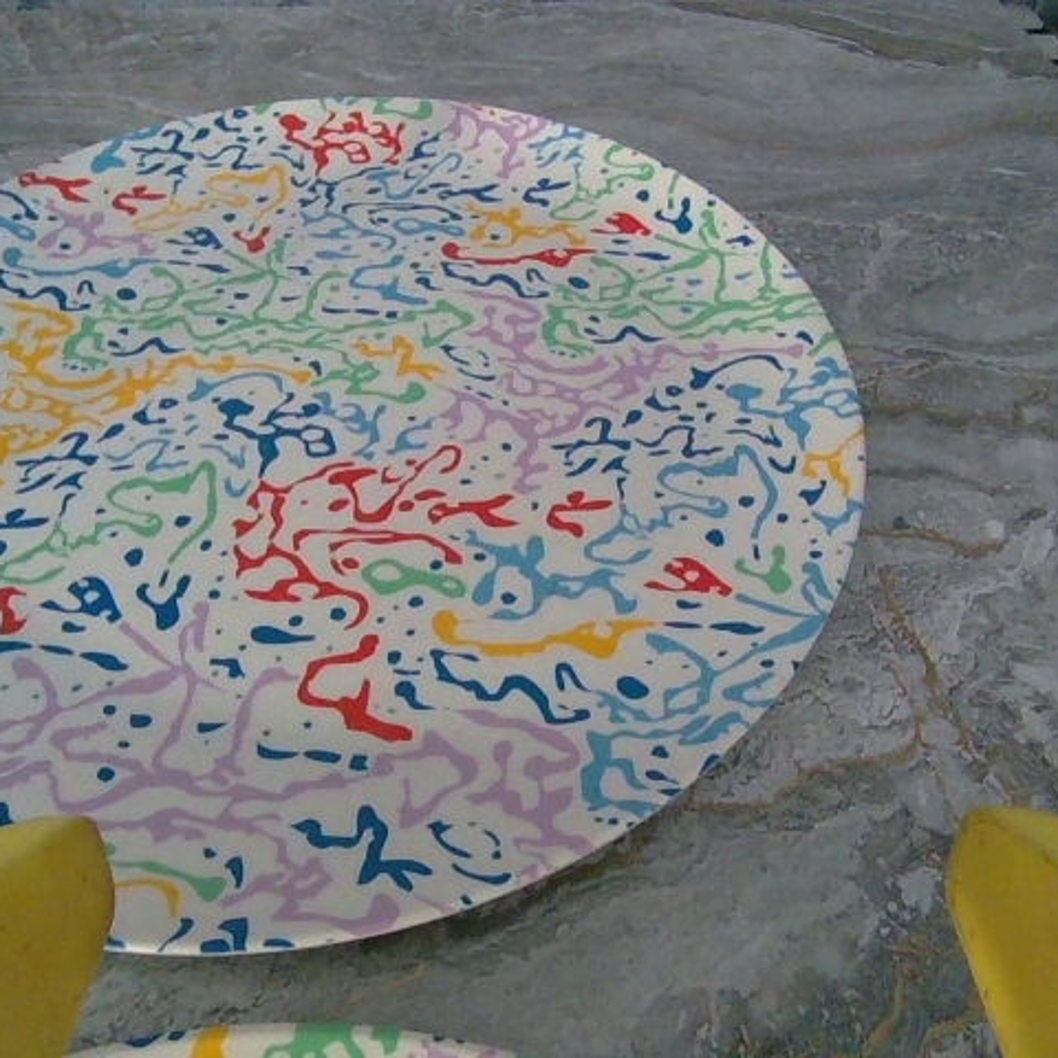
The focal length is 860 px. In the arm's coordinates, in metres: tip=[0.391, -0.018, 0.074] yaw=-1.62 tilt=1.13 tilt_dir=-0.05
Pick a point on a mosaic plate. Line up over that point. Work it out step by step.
Mosaic plate: at (340, 490)
Going straight down, the gripper lands at: (531, 977)
Error right in the image ≈ -0.041 m
Error up in the image ≈ 0.096 m
Image right, in the arm's axes = (cos(yaw), sin(yaw)) = (cos(-1.62), sin(-1.62)) = (-0.049, -0.999)
Image up, in the arm's axes = (-sin(yaw), cos(yaw)) = (0.999, -0.049)
Move = error right × image right + error up × image up = -0.041 × (-0.049, -0.999) + 0.096 × (0.999, -0.049) = (0.098, 0.036) m
Goal = tip + move = (0.391, -0.018) + (0.098, 0.036) = (0.489, 0.018) m
Distance to move = √(0.098² + 0.036²) = 0.104 m
Lined up before the move (within 0.02 m)? 0.104 ≥ 0.02, so no
